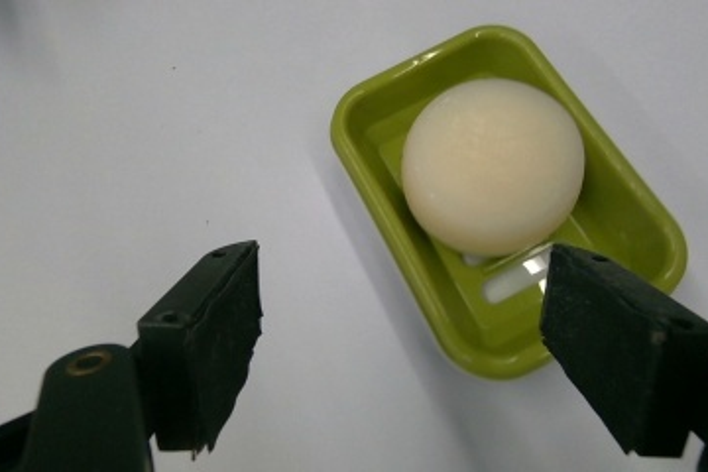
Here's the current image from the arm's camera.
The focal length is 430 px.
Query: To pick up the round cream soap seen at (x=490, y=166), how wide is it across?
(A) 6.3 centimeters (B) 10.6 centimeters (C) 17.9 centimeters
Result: A
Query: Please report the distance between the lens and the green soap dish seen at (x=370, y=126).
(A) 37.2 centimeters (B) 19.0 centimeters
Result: B
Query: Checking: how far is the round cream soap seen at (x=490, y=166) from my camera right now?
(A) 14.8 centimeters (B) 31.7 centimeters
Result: A
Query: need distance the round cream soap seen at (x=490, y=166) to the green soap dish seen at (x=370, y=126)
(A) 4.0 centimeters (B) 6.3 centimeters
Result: B
